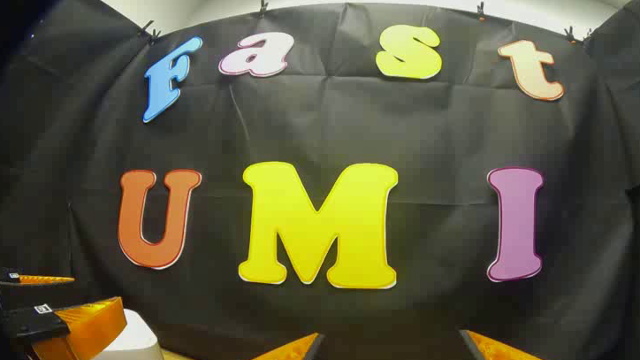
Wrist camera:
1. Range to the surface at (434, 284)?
0.507 m from the camera.
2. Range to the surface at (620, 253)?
0.403 m from the camera.
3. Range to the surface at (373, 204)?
0.576 m from the camera.
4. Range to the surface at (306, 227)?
0.588 m from the camera.
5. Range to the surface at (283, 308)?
0.560 m from the camera.
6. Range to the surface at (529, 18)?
0.744 m from the camera.
